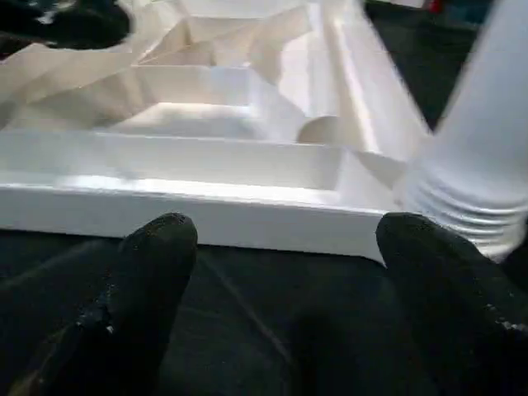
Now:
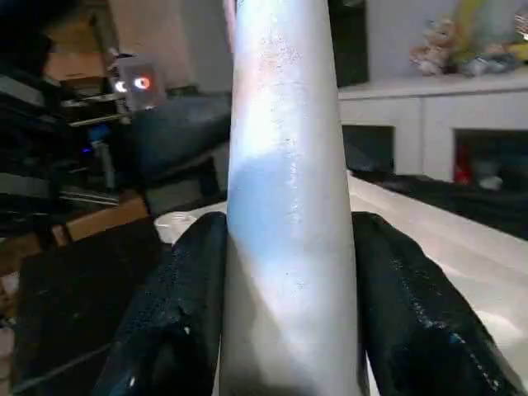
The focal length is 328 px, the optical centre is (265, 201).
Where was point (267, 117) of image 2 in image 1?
out of view
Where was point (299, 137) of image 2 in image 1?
out of view
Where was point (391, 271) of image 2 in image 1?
on the gripper
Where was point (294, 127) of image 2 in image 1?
out of view
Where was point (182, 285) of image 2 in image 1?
on the gripper
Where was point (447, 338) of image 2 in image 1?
on the gripper
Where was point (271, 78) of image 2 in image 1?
out of view
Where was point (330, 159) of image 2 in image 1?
moved
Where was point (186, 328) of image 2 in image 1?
on the gripper
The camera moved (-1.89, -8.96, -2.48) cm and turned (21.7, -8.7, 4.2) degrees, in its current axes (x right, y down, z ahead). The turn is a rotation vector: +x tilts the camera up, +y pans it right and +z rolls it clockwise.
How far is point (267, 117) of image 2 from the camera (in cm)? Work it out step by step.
In image 1: out of view, so can't triangulate
Estimated depth ≈ 9.6 cm
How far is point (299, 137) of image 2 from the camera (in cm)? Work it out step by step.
In image 1: out of view, so can't triangulate
Estimated depth ≈ 9.2 cm
